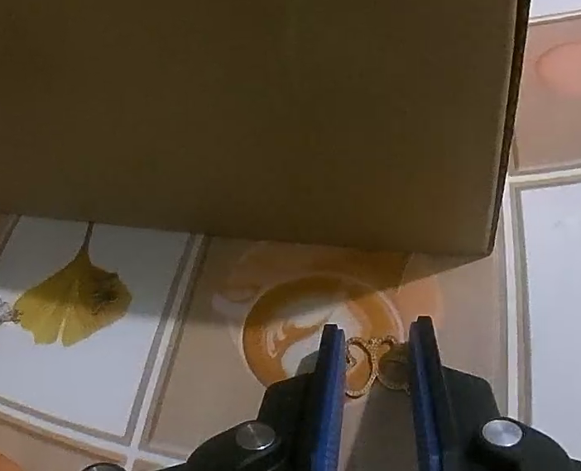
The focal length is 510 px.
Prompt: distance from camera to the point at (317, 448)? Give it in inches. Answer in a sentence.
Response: The point at (317, 448) appears at a camera distance of 3.2 in.

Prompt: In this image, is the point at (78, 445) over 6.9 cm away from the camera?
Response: Yes.

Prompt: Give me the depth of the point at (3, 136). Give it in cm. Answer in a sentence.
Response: The z-distance from the camera to the point at (3, 136) is 15.0 cm.

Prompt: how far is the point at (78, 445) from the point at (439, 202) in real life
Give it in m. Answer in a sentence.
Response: A straight line from the point at (439, 202) to the point at (78, 445) would be 0.124 m long.

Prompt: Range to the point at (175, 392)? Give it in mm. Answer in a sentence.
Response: From the lens, the point at (175, 392) is about 137 mm away.

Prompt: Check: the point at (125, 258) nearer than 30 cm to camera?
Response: Yes.

